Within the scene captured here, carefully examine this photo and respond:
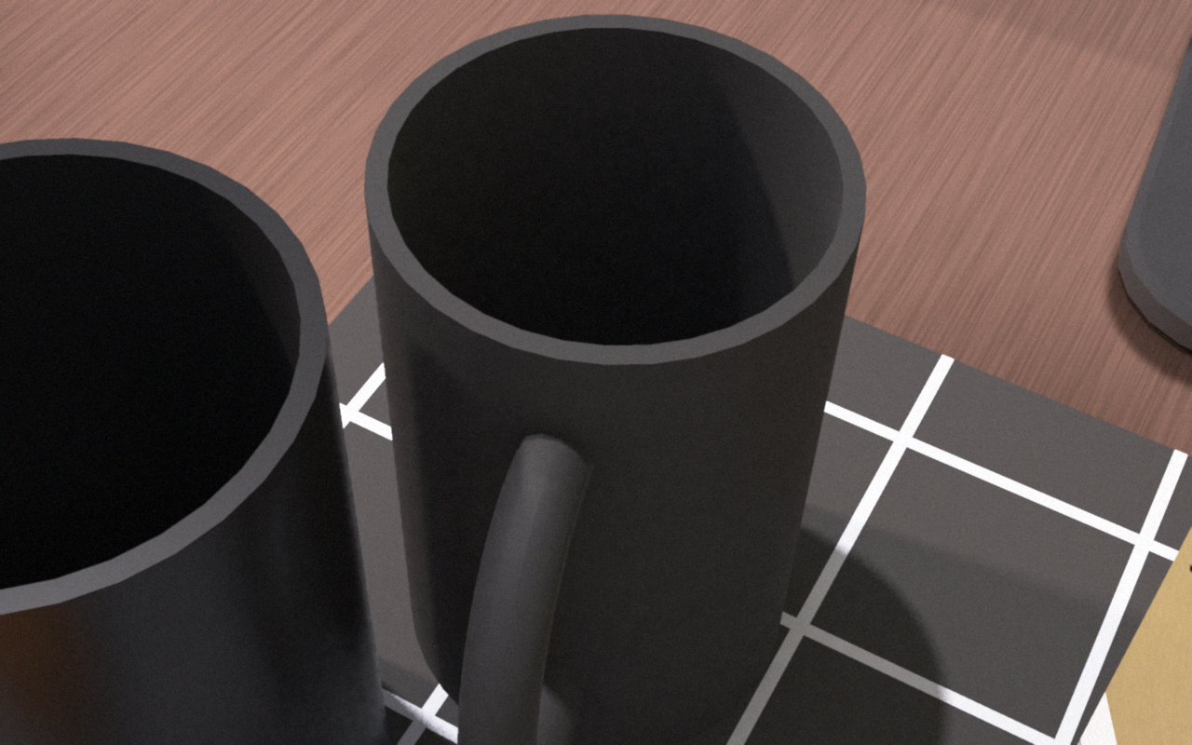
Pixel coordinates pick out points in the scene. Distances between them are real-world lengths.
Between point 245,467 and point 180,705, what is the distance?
0.106 ft

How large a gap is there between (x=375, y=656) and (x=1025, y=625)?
0.119 m

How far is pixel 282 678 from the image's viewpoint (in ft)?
0.680

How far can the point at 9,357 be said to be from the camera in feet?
0.775

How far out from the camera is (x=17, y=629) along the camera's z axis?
0.172m

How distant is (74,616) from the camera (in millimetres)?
173

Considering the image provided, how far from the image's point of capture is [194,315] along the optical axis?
0.232 m

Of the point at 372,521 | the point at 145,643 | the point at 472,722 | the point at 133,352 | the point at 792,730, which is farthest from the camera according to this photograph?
the point at 372,521

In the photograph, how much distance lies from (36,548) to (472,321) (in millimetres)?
103

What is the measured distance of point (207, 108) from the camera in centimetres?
38.0

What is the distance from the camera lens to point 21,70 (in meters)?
0.387

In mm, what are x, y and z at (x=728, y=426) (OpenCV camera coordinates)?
(17, 7, 215)

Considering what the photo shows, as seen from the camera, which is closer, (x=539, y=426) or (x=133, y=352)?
(x=539, y=426)

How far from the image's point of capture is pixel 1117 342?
0.342 metres

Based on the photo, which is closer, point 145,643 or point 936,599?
point 145,643

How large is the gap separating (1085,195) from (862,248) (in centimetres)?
5.4

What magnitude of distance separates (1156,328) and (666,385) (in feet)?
0.577

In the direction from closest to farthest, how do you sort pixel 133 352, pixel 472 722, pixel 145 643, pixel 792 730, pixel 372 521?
pixel 145 643
pixel 472 722
pixel 133 352
pixel 792 730
pixel 372 521

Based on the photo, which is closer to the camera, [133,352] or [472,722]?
[472,722]

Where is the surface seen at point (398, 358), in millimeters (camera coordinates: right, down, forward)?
(-27, -2, 226)

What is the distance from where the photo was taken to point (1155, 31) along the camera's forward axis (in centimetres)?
40.6

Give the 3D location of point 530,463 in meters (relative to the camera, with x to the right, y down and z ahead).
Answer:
(-0.008, 0.011, 0.207)
